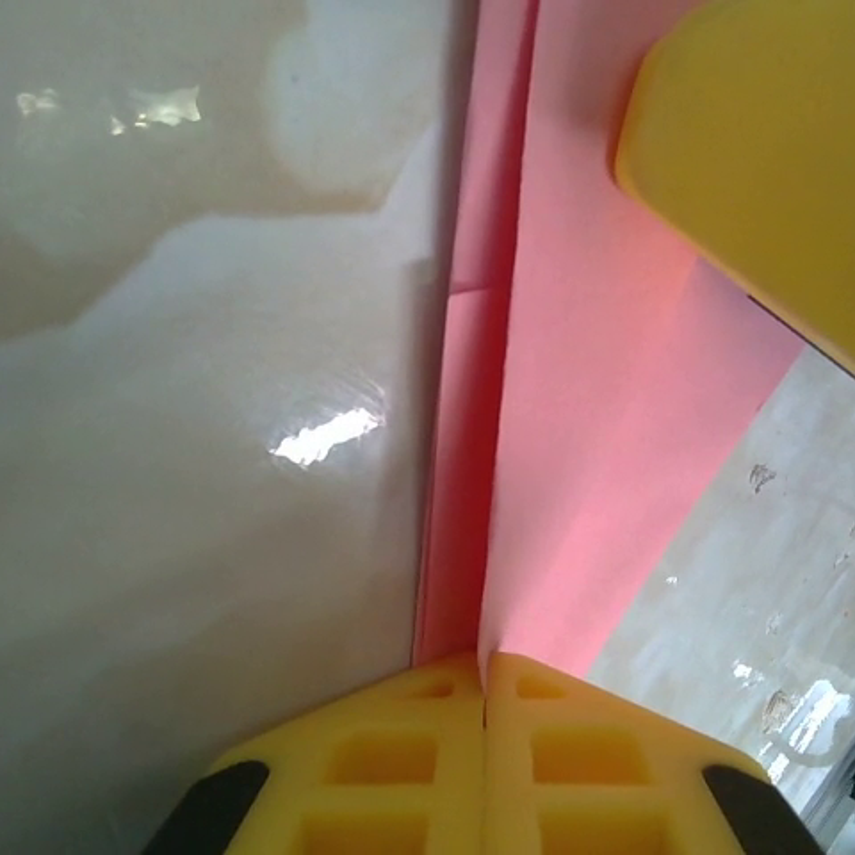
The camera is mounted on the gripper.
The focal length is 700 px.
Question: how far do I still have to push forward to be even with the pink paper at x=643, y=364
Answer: 2.2 cm

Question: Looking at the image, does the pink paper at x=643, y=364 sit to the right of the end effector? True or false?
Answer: true

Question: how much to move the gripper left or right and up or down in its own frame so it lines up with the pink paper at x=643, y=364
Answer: right 2.2 cm, up 3.8 cm

